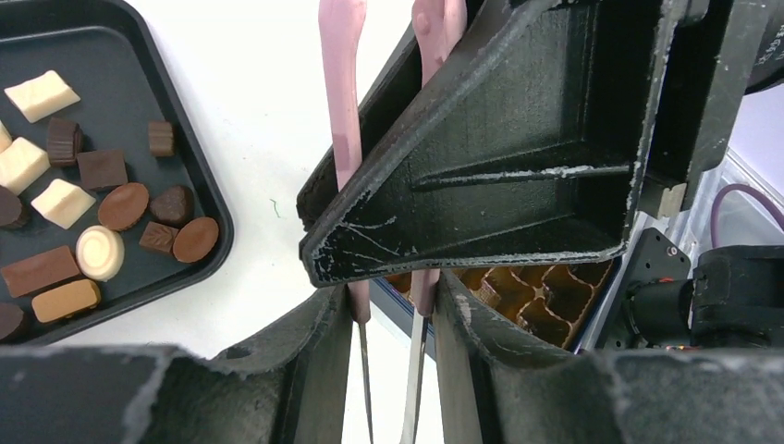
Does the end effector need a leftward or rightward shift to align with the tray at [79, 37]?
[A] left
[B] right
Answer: A
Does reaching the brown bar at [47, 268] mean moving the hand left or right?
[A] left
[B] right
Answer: A
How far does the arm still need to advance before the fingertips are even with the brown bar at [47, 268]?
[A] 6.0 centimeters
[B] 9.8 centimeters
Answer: A
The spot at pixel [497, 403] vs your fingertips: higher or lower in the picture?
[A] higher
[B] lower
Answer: B
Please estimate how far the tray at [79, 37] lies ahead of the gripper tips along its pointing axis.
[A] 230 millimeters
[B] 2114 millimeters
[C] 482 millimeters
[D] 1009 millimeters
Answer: A
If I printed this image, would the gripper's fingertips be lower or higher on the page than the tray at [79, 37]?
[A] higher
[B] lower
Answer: B
